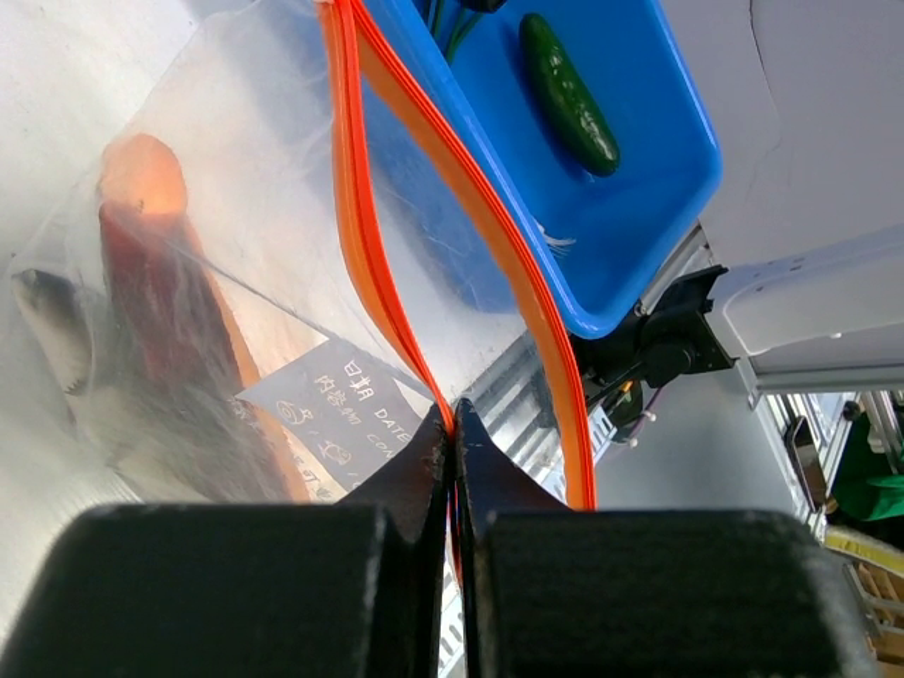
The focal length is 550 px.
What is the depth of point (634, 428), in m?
0.595
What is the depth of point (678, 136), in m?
0.545
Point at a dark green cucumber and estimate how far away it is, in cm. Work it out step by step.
Position in the image: (568, 95)
Endpoints: (540, 111), (584, 85)
Apparent span = sqrt((584 - 540)^2 + (111 - 85)^2) = 51 px
Physical span ≈ 5.1 cm
Distance from the camera = focal length * physical span / apparent span = 550 * 5.1 / 51 = 55.0 cm
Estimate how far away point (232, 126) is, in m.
0.366
